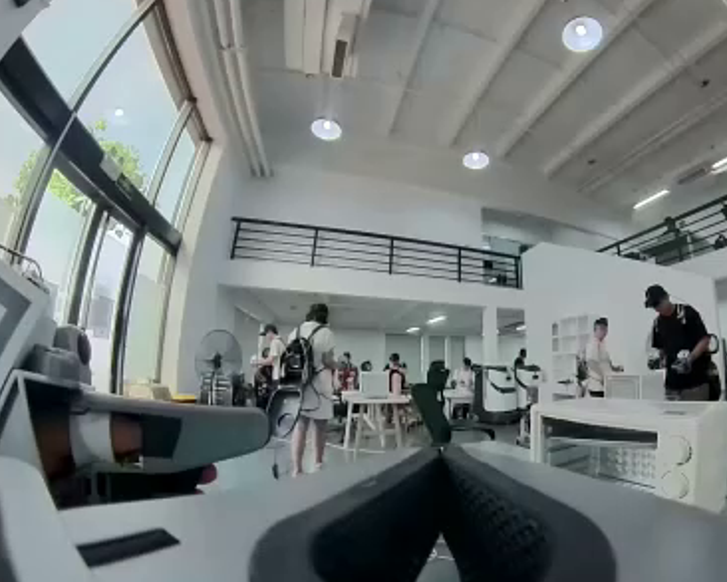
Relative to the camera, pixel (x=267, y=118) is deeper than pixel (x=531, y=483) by 5.23 metres.
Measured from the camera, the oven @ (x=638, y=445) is 0.38 metres away.
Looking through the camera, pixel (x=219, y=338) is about 4.23 metres away.
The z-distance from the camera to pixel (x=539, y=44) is 3.18 metres.
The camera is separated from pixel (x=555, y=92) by 3.66 metres.
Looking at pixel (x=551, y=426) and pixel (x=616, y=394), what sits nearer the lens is pixel (x=551, y=426).
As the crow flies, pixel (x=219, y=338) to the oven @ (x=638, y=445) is 4.63 metres.
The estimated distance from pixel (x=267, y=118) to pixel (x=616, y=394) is 6.55 metres.
